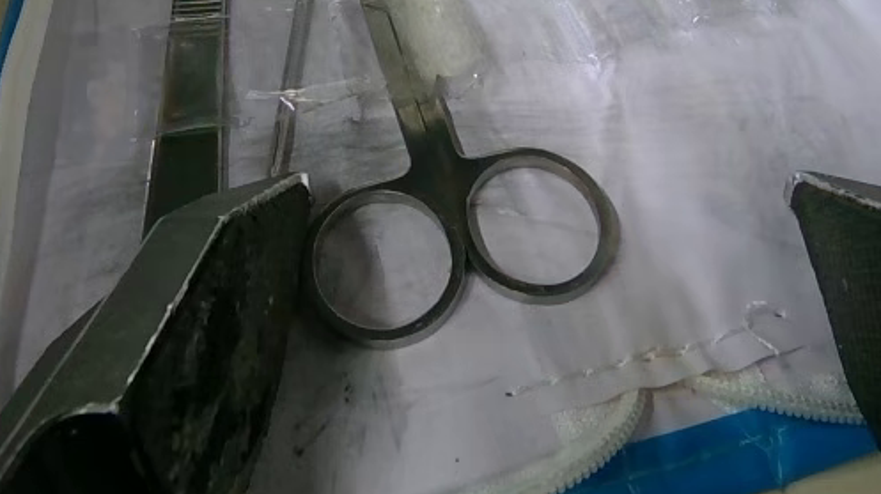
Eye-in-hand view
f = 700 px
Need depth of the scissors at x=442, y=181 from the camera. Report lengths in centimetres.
roughly 10.5 centimetres
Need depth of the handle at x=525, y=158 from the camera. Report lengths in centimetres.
roughly 10.8 centimetres
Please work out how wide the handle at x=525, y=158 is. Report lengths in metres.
roughly 0.022 metres
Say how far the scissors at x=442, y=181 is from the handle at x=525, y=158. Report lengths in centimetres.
roughly 1.4 centimetres
